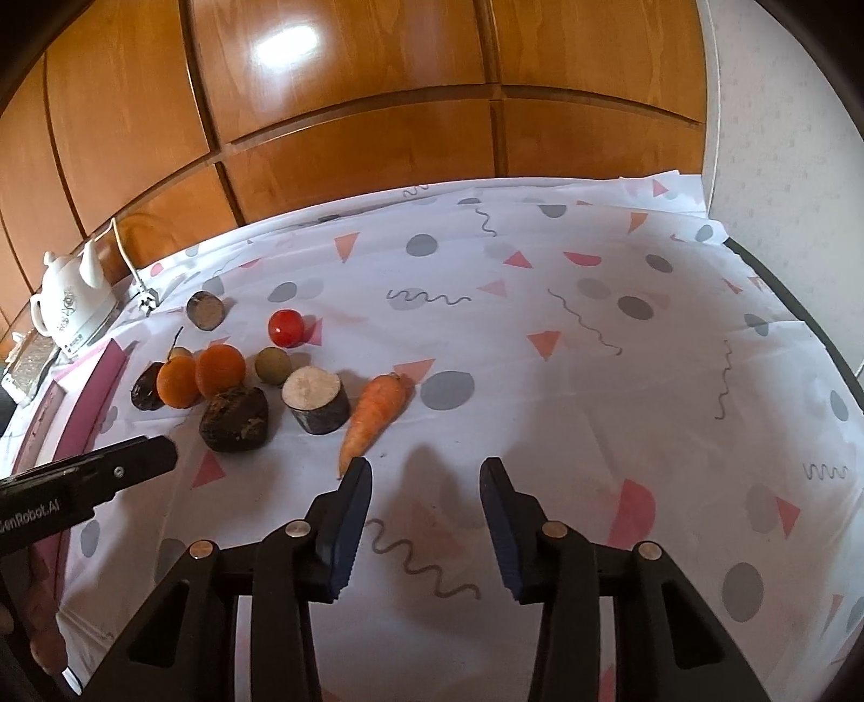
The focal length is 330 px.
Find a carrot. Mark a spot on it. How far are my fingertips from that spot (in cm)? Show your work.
Where the fingertips would meet: at (427, 468), depth ≈ 12.9 cm
Carrot: at (375, 418), depth ≈ 16.4 cm
Ahead = object depth - fingertip depth = 16.4 - 12.9 = 3.5 cm
Right of the fingertips ≈ -2.6 cm
Down from the fingertips ≈ -1.6 cm
Straight-line distance = √(ahead² + right² + down²) = √(3.5² + (-2.6)² + (-1.6)²) = 4.6 cm
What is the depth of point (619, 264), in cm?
25.7
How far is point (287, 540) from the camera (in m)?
0.07
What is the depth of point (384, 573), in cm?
11.9
